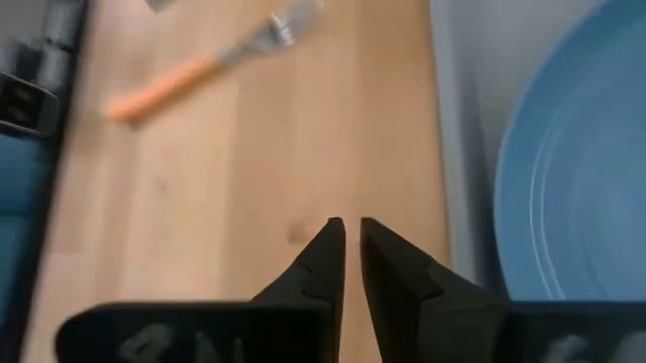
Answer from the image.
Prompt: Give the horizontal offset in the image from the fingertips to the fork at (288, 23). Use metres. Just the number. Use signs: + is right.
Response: -0.037

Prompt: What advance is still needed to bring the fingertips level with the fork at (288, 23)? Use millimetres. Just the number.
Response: 180

